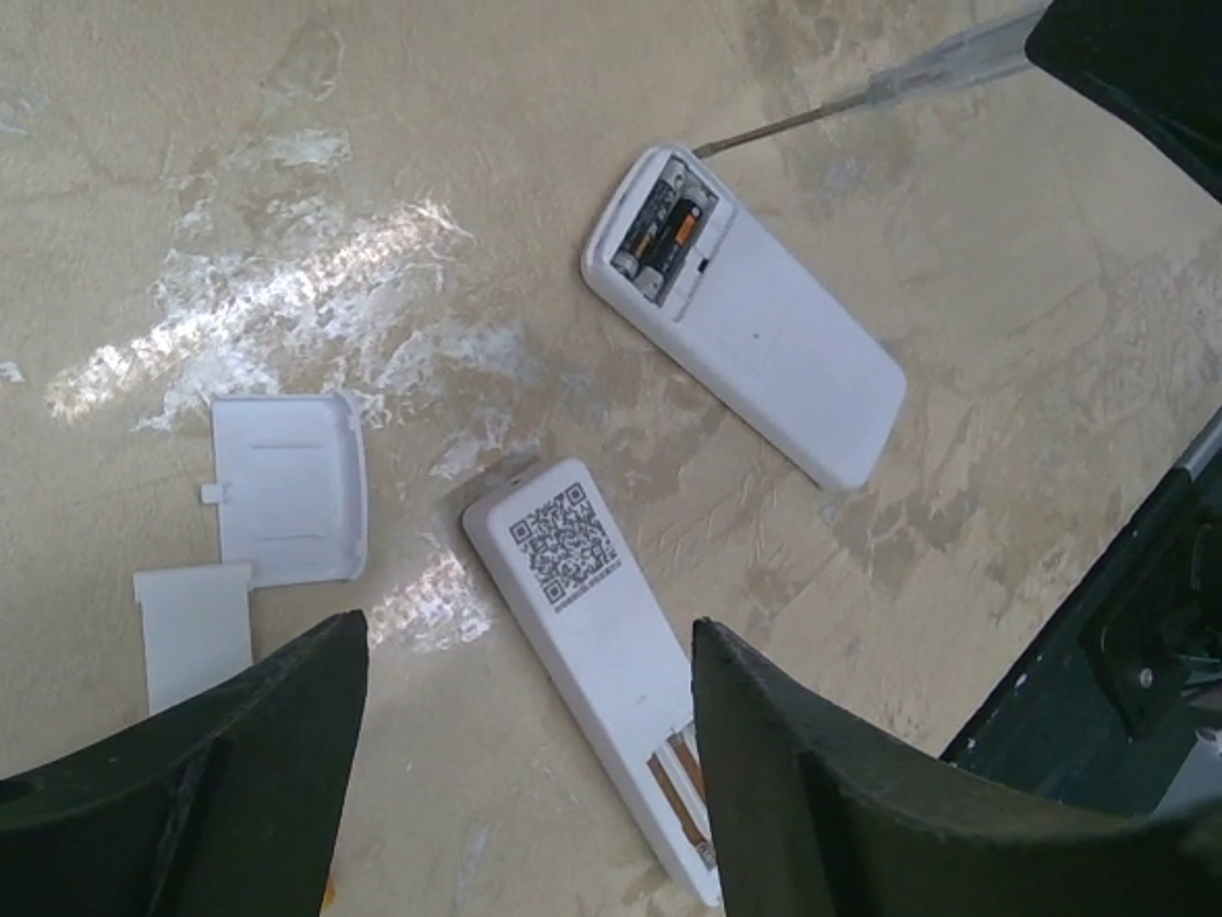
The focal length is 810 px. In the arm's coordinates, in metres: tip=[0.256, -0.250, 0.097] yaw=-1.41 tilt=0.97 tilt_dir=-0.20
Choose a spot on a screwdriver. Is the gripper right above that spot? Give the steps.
Screwdriver: at (984, 52)
Spot straight below the gripper: (397, 602)
Gap right in the image ≈ 0.097 m
Gap up in the image ≈ 0.124 m
Image right, in the arm's axes = (cos(yaw), sin(yaw)) = (cos(-1.41), sin(-1.41)) = (0.160, -0.987)
Image up, in the arm's axes = (-sin(yaw), cos(yaw)) = (0.987, 0.160)
Move = gap right · image right + gap up · image up = 0.097 · (0.160, -0.987) + 0.124 · (0.987, 0.160) = (0.138, -0.076) m
Goal = tip + move = (0.256, -0.250) + (0.138, -0.076) = (0.394, -0.326) m
Distance to move = √(0.138² + (-0.076)²) = 0.158 m
Lined up (within 0.02 m)? 0.158 ≥ 0.02, so no
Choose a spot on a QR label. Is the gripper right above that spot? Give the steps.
QR label: at (565, 540)
Spot straight below the gripper: (397, 602)
Gap right in the image ≈ 0.041 m
Gap up in the image ≈ 0.018 m
Image right, in the arm's axes = (cos(yaw), sin(yaw)) = (cos(-1.41), sin(-1.41)) = (0.160, -0.987)
Image up, in the arm's axes = (-sin(yaw), cos(yaw)) = (0.987, 0.160)
Move = gap right · image right + gap up · image up = 0.041 · (0.160, -0.987) + 0.018 · (0.987, 0.160) = (0.024, -0.038) m
Goal = tip + move = (0.256, -0.250) + (0.024, -0.038) = (0.280, -0.288) m
Distance to move = √(0.024² + (-0.038)²) = 0.045 m
Lined up (within 0.02 m)? 0.045 ≥ 0.02, so no
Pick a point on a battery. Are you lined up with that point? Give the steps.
Battery: at (652, 216)
Spot straight below the gripper: (397, 602)
Gap right in the image ≈ 0.073 m
Gap up in the image ≈ 0.116 m
Image right, in the arm's axes = (cos(yaw), sin(yaw)) = (cos(-1.41), sin(-1.41)) = (0.160, -0.987)
Image up, in the arm's axes = (-sin(yaw), cos(yaw)) = (0.987, 0.160)
Move = gap right · image right + gap up · image up = 0.073 · (0.160, -0.987) + 0.116 · (0.987, 0.160) = (0.126, -0.053) m
Goal = tip + move = (0.256, -0.250) + (0.126, -0.053) = (0.382, -0.303) m
Distance to move = √(0.126² + (-0.053)²) = 0.137 m
Lined up (within 0.02 m)? 0.137 ≥ 0.02, so no
